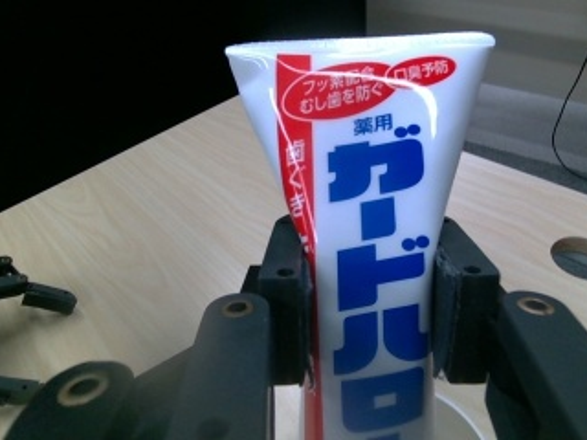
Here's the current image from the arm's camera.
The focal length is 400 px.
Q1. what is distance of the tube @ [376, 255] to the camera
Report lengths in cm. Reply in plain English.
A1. Looking through the camera, the tube @ [376, 255] is about 8.4 centimeters away.

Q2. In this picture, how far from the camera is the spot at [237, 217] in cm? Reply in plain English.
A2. From the lens, the spot at [237, 217] is about 44.6 centimeters away.

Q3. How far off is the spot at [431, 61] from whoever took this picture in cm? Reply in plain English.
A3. The range from the camera to the spot at [431, 61] is 7.7 centimeters.

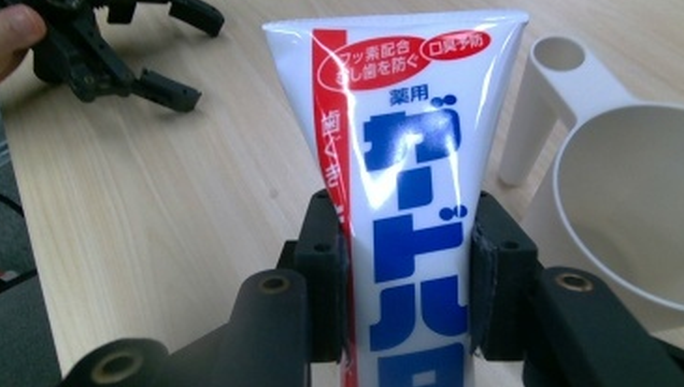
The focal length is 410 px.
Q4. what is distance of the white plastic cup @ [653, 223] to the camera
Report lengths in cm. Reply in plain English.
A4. Looking through the camera, the white plastic cup @ [653, 223] is about 17.3 centimeters away.

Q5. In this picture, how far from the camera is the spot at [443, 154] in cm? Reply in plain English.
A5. From the lens, the spot at [443, 154] is about 8.3 centimeters away.

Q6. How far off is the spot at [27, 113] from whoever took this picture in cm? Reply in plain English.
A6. The range from the camera to the spot at [27, 113] is 34.6 centimeters.

